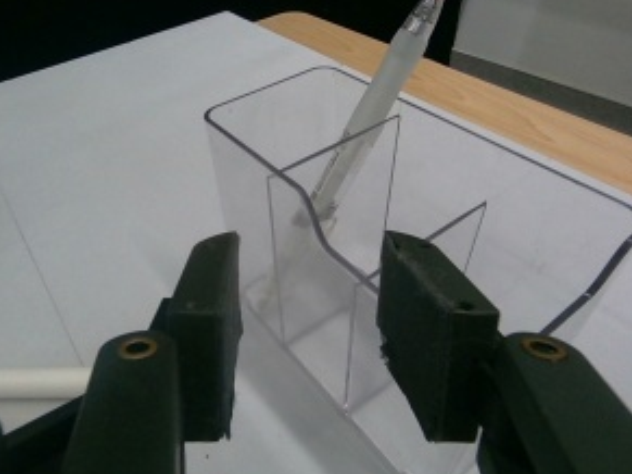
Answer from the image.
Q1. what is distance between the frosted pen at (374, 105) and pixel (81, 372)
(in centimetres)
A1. 16.2 centimetres

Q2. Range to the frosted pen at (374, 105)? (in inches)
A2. 6.7 inches

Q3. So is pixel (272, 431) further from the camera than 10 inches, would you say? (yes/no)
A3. no

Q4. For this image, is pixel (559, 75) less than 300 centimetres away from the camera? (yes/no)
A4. yes

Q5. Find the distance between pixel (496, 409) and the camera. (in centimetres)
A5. 7.4 centimetres

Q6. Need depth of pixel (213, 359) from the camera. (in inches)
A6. 2.9 inches

